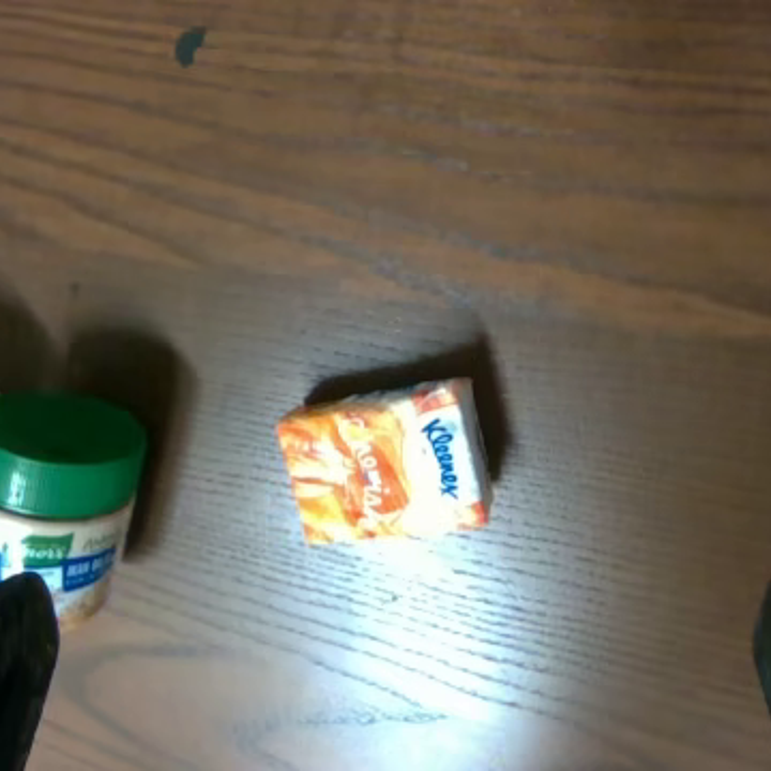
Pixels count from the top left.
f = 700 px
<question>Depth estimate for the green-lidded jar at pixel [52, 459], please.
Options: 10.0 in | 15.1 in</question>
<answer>10.0 in</answer>
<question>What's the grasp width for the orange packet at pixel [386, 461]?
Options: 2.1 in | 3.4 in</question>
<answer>2.1 in</answer>
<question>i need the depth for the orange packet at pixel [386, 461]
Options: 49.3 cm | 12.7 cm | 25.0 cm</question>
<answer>25.0 cm</answer>
